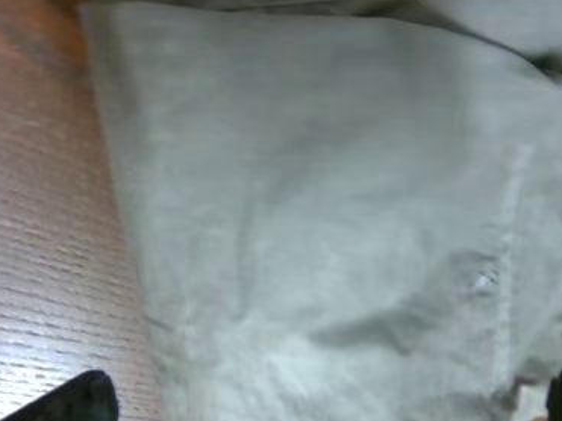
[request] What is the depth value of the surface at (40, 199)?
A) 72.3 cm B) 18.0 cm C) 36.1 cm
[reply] B
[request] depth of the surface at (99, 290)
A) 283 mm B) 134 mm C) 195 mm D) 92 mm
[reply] C
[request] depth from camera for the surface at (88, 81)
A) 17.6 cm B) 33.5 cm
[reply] A
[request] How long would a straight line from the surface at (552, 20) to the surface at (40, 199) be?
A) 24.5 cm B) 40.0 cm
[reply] A
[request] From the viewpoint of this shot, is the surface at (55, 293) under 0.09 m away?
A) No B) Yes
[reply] A
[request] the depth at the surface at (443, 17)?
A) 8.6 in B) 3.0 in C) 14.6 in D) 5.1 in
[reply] A
